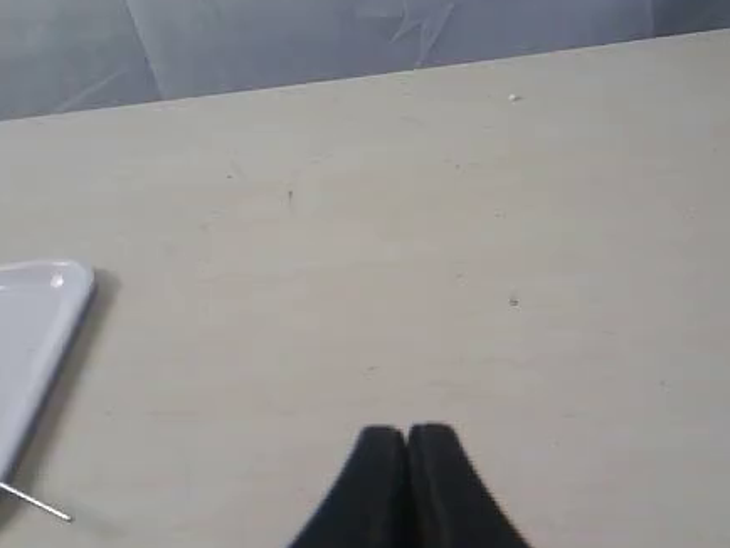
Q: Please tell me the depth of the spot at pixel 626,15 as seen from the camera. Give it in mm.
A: The spot at pixel 626,15 sits 740 mm from the camera.
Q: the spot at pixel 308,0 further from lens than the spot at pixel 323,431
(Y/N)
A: Y.
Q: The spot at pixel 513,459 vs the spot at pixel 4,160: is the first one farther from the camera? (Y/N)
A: N.
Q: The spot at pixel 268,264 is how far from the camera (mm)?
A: The camera is separated from the spot at pixel 268,264 by 469 mm.
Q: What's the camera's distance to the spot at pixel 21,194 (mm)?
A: The camera is separated from the spot at pixel 21,194 by 584 mm.
